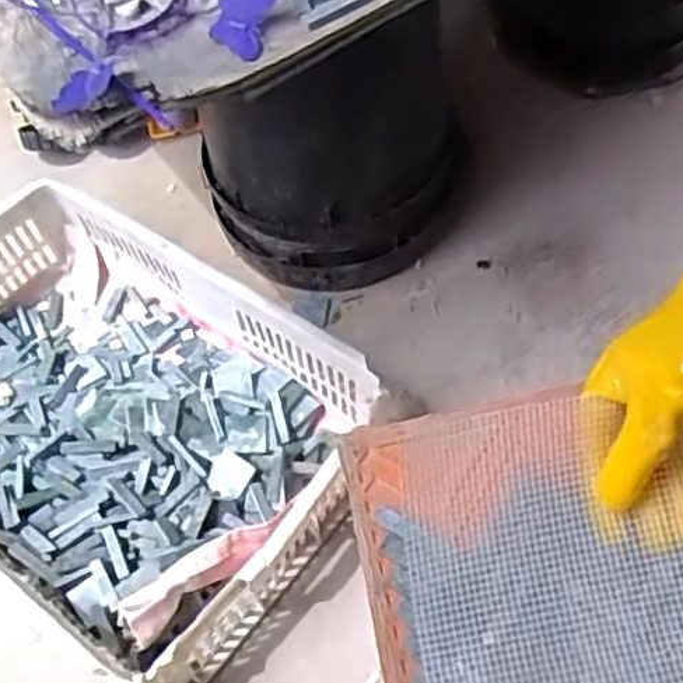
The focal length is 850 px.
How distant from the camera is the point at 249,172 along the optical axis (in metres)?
0.980

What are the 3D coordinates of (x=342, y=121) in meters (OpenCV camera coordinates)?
(0.001, -0.237, 0.952)

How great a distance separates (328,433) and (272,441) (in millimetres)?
77

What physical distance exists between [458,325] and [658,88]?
1.749ft

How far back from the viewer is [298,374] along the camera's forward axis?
1005 millimetres

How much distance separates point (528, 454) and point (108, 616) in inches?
19.95

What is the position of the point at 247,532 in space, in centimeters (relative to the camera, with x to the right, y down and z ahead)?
(-9.8, 20.1, 86.3)

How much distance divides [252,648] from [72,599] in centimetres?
19.8

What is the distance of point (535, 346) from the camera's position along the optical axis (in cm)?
106.7

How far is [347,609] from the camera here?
91.5 cm

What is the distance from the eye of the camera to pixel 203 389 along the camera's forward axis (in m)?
0.989

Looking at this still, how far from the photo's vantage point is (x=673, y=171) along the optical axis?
1.213m

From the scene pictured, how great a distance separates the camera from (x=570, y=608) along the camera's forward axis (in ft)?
1.562

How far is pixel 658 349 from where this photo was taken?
452 mm

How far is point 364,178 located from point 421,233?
0.451 ft

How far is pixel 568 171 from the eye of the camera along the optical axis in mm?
1254

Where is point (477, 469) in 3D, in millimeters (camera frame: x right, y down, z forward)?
(87, 83, 534)

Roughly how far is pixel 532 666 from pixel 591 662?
0.033 m
